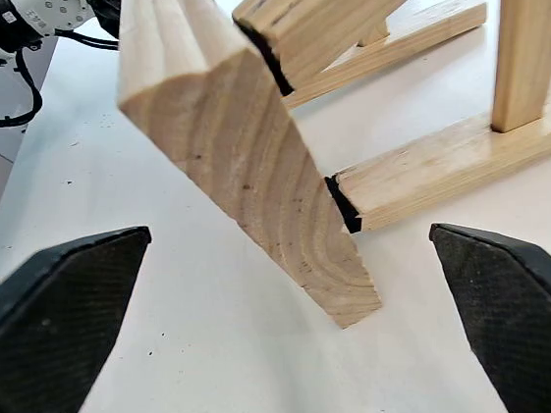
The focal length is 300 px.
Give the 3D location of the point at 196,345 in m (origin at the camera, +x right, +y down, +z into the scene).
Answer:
(-0.046, 0.082, 0.172)

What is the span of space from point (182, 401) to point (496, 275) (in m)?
0.160

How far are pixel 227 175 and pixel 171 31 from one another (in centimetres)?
3.2

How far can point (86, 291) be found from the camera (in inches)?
2.76

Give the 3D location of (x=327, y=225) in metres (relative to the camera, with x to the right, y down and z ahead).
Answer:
(0.018, 0.006, 0.101)

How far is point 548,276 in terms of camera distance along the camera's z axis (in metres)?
0.056

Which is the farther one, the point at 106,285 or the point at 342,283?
the point at 342,283

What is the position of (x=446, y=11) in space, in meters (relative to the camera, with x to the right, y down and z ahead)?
(0.148, -0.169, 0.261)

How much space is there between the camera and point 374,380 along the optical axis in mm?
130

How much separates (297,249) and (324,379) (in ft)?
0.254

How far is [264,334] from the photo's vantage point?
0.531 ft

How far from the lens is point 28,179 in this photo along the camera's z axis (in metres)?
0.369

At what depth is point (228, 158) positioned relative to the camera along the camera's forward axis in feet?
0.244

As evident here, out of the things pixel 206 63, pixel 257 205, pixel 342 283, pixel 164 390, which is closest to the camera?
pixel 206 63

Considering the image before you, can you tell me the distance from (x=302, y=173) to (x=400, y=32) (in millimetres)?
244

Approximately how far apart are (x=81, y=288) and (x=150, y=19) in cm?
6.3

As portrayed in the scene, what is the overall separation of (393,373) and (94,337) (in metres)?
0.120

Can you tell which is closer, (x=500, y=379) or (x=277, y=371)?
(x=500, y=379)

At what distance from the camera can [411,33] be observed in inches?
9.98

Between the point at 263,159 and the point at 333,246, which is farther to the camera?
the point at 333,246

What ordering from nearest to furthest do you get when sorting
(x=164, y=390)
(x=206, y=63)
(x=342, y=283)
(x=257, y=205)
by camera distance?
(x=206, y=63) < (x=257, y=205) < (x=342, y=283) < (x=164, y=390)

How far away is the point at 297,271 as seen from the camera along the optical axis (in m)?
0.110

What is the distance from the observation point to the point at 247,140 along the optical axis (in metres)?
0.073
